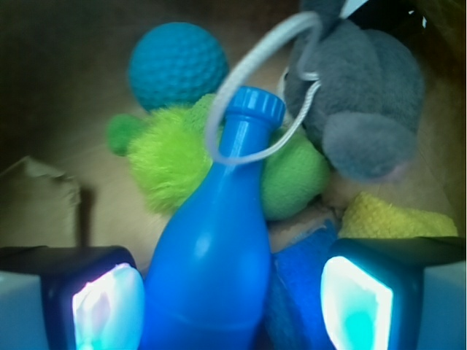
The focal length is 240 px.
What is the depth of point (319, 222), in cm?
9.3
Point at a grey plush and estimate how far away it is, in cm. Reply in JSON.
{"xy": [365, 87], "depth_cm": 6.1}
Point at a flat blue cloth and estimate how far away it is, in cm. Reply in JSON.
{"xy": [299, 280], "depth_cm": 7.0}
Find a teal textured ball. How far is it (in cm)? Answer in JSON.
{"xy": [176, 65], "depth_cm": 8.3}
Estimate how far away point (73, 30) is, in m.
0.096
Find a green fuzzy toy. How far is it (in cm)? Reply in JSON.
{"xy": [171, 156], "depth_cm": 7.4}
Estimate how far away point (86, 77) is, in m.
0.110
